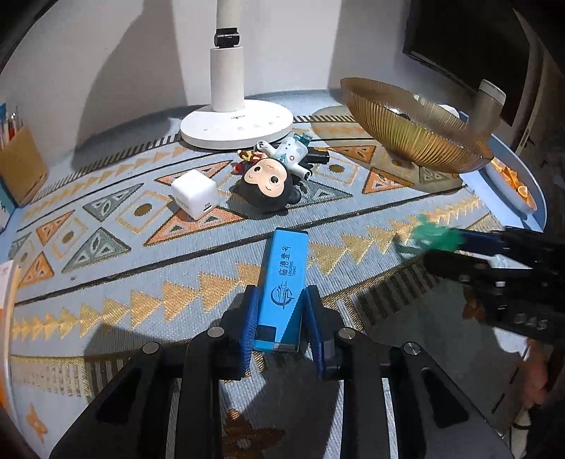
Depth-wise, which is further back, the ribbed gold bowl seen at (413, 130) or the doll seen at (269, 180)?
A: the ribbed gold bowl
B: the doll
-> A: the ribbed gold bowl
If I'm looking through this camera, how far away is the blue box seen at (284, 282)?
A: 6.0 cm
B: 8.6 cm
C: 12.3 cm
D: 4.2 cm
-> C: 12.3 cm
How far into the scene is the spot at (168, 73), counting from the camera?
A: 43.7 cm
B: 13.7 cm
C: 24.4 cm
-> C: 24.4 cm
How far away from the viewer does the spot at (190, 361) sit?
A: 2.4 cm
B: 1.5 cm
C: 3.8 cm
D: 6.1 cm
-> D: 6.1 cm
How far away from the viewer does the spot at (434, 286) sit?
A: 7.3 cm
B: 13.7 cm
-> B: 13.7 cm
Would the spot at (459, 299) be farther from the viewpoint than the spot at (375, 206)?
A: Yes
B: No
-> B: No
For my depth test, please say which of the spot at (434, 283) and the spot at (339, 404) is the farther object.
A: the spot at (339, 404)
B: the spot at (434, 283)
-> B: the spot at (434, 283)
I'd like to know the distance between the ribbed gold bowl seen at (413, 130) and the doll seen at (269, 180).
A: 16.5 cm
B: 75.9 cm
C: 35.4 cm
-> A: 16.5 cm
